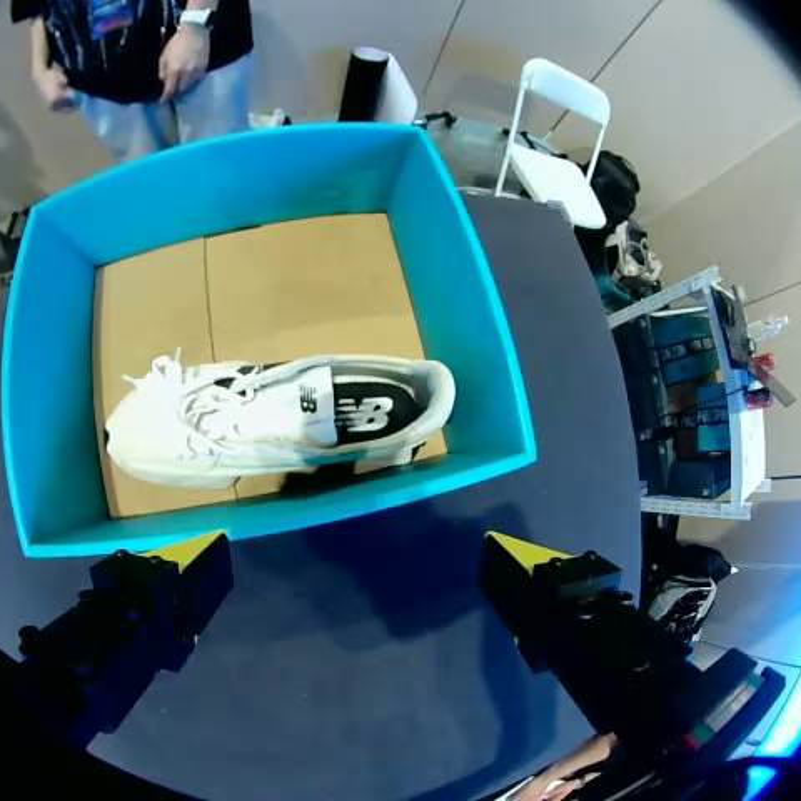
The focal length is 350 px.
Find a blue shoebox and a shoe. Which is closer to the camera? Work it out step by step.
Blue shoebox: at (212, 187), depth: about 26.1 cm
Shoe: at (202, 426), depth: about 23.3 cm
Compare the depths: 23.3 < 26.1
Closer to the camera: shoe
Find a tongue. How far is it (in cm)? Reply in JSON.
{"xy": [291, 409], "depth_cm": 22.7}
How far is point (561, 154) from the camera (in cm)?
142.6
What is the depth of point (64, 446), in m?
0.229
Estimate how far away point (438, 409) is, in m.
0.227
